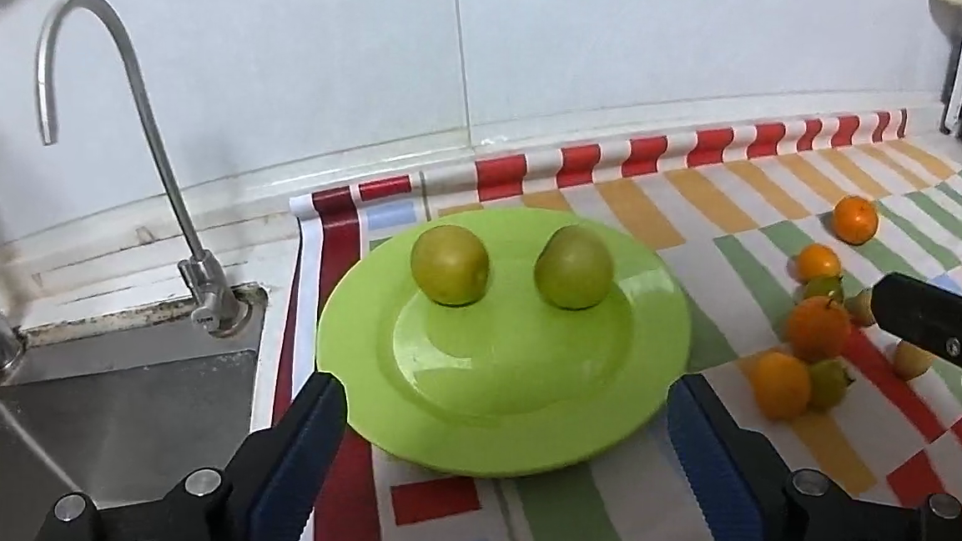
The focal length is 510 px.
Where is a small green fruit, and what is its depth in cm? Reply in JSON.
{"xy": [575, 267], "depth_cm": 29.2}
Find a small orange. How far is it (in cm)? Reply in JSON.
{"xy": [853, 218], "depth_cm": 34.6}
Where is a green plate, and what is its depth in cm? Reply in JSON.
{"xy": [510, 384], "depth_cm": 27.2}
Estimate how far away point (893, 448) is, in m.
0.207
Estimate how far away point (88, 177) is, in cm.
34.3
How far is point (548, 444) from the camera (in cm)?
22.9
